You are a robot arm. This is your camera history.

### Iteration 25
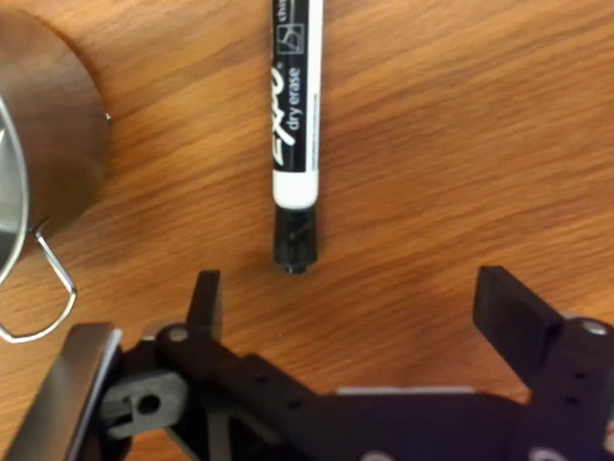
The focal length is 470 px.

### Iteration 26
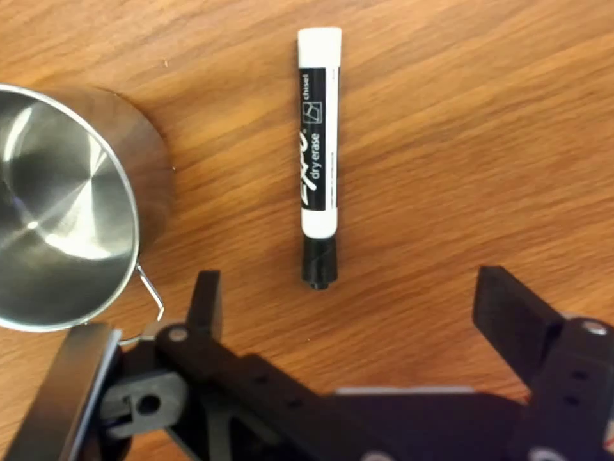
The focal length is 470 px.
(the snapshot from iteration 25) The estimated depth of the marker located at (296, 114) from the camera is 17.3 centimetres.
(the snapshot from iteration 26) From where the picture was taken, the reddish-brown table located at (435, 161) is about 23.9 centimetres away.
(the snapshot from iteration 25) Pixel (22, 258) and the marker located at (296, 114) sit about 10.4 centimetres from each other.
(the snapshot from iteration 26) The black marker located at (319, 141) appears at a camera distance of 22.2 centimetres.
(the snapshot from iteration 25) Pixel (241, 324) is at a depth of 22.0 centimetres.
